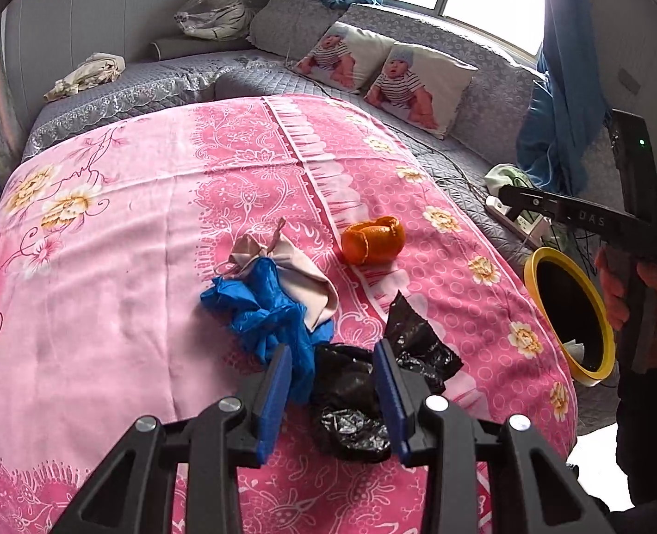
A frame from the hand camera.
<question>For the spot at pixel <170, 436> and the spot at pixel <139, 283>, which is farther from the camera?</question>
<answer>The spot at pixel <139, 283></answer>
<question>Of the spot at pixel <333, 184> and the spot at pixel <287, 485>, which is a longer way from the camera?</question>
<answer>The spot at pixel <333, 184></answer>
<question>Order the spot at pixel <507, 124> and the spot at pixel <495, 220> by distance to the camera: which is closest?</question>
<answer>The spot at pixel <495, 220></answer>
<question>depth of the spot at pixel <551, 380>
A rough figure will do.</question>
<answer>Approx. 8 inches</answer>
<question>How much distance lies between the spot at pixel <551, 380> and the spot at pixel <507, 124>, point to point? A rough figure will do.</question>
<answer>Approx. 42 inches</answer>
